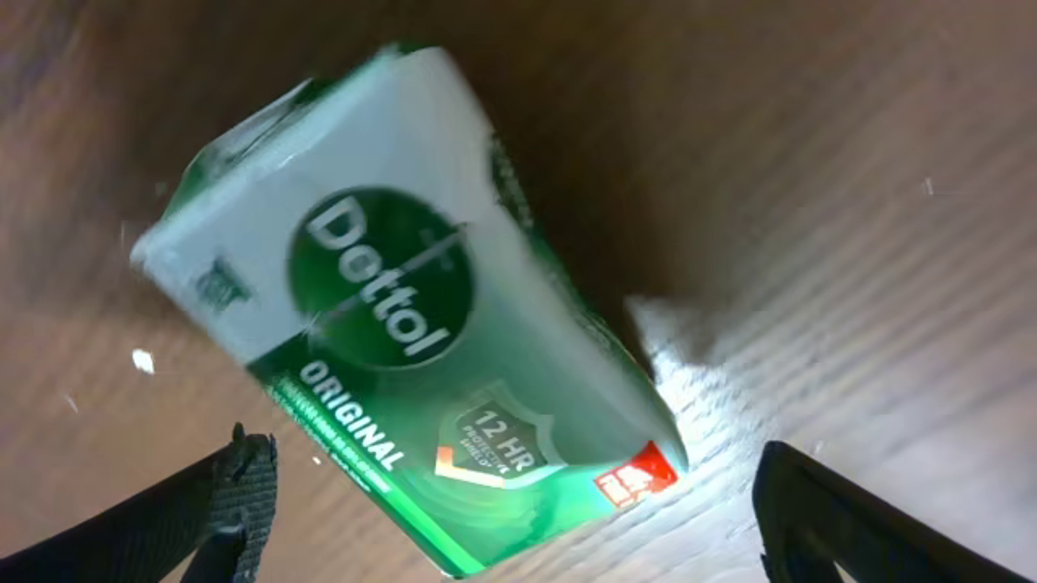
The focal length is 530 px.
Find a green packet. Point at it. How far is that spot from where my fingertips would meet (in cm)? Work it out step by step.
Where the fingertips would meet: pixel (512, 482), depth ≈ 9.5 cm
Green packet: pixel (344, 248), depth ≈ 7.3 cm
Ahead = object depth − fingertip depth = 7.3 − 9.5 = -2.2 cm
Right of the fingertips ≈ -2.3 cm
Down from the fingertips ≈ -4.0 cm
Straight-line distance = √(ahead² + right² + down²) = √((-2.2)² + (-2.3)² + (-4.0)²) = 5.1 cm
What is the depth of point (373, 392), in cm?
8.2
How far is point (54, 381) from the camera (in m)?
0.120
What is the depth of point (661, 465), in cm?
9.1
